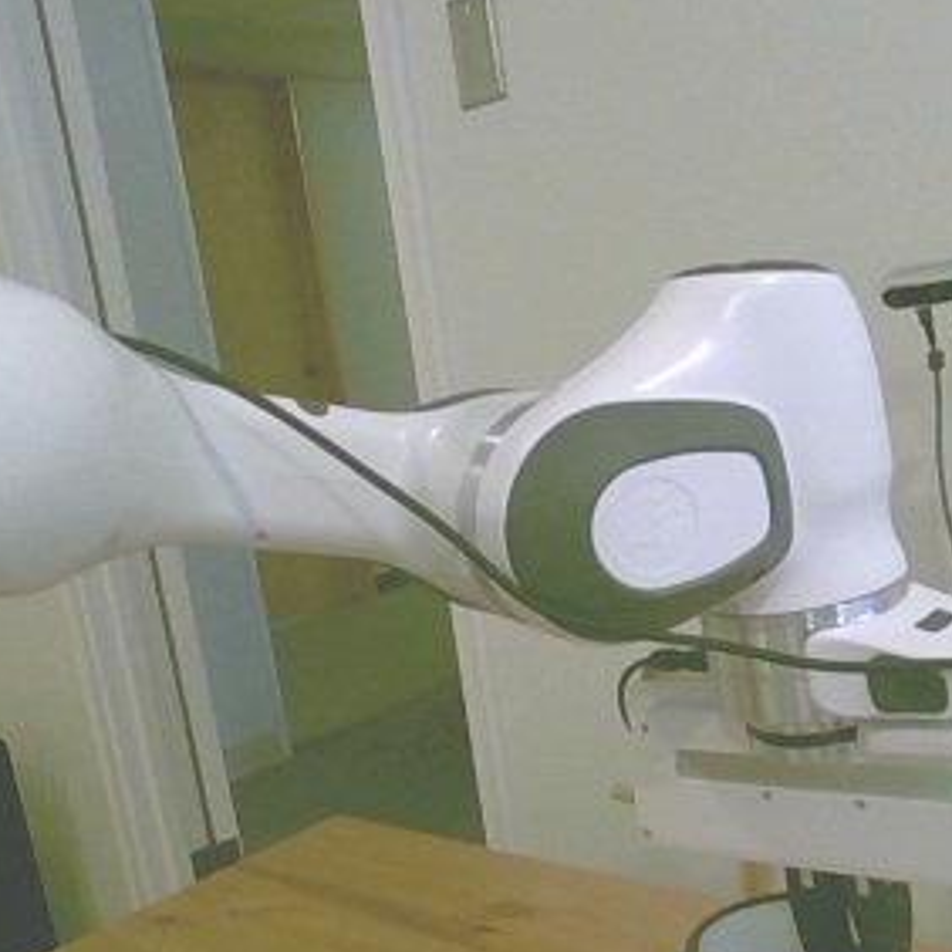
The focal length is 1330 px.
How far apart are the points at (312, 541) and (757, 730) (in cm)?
20.1
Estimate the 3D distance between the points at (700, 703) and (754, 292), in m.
0.18
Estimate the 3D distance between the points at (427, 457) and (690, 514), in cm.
13.3
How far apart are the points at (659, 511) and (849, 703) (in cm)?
11.6
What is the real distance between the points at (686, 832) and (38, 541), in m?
0.33
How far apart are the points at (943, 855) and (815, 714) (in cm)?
7.8
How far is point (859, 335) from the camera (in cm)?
49.9
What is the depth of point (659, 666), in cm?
60.7
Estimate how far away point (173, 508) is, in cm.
49.4
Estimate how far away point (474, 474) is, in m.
0.49
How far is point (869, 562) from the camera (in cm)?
51.1
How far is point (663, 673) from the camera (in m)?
0.61
